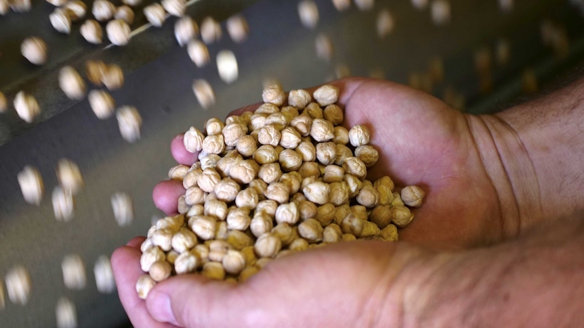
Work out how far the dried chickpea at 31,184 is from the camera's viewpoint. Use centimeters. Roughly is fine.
Somewhere near 27 centimeters.
